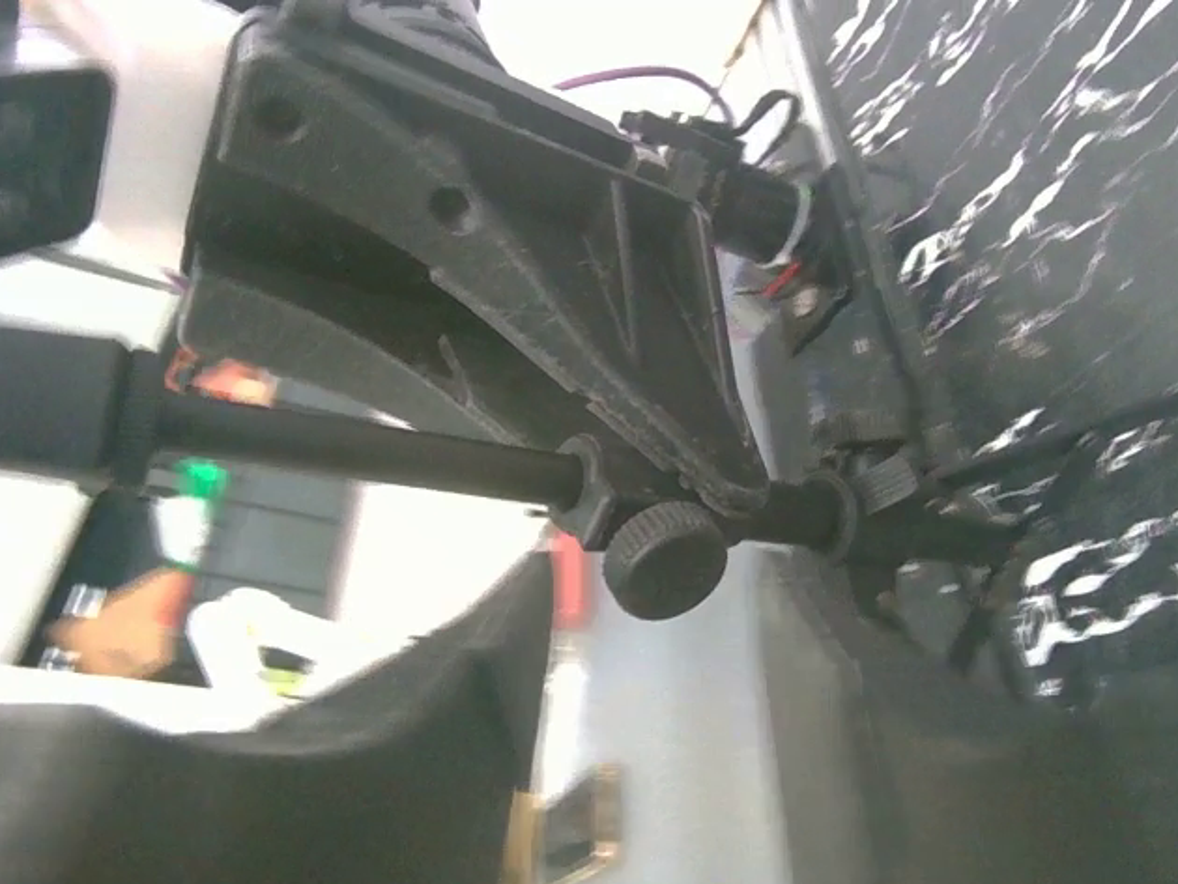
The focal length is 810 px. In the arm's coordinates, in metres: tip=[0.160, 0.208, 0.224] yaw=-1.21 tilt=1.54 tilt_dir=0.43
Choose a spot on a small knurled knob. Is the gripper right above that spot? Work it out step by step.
Small knurled knob: pixel (668, 546)
Where the gripper would land: (656, 560)
Offset right in the image ≈ 0.007 m
Offset up in the image ≈ -0.001 m
Image right, in the arm's axes = (cos(yaw), sin(yaw)) = (cos(-1.21), sin(-1.21)) = (0.353, -0.936)
Image up, in the arm's axes = (-sin(yaw), cos(yaw)) = (0.936, 0.353)
Move = offset right × image right + offset up × image up = 0.007 × (0.353, -0.936) + (-0.001) × (0.936, 0.353) = (0.002, -0.007) m
Target = tip + move = (0.160, 0.208) + (0.002, -0.007) = (0.162, 0.201) m
Distance to move = √(0.002² + (-0.007)²) = 0.007 m
Lined up (within 0.02 m)? 0.007 < 0.02, so yes
